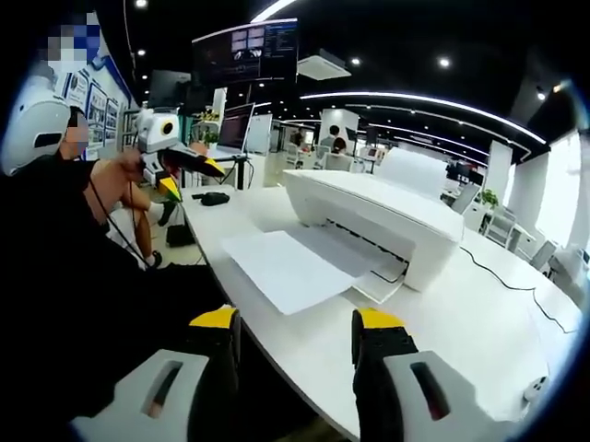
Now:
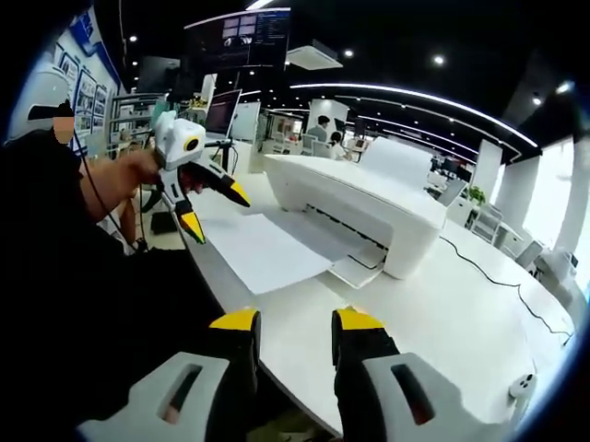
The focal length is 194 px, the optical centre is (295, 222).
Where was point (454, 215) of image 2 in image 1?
[468, 221]
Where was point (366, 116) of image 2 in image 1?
[377, 124]
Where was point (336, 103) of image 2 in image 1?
[346, 112]
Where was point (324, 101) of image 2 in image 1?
[334, 111]
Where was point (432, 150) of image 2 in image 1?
[444, 155]
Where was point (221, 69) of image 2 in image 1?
[233, 82]
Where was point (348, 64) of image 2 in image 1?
[355, 73]
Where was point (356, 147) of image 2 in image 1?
[368, 156]
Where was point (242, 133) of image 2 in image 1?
[255, 145]
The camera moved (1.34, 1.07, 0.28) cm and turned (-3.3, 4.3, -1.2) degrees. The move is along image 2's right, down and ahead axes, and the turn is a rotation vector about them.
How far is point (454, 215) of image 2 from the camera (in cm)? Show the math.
Match in image 1: (468, 221)
Lens distortion: too large to triangulate
Estimated depth ~ 223.7 cm
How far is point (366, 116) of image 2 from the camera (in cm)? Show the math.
Match in image 1: (377, 124)
Lens distortion: too large to triangulate
Estimated depth ~ 463.9 cm
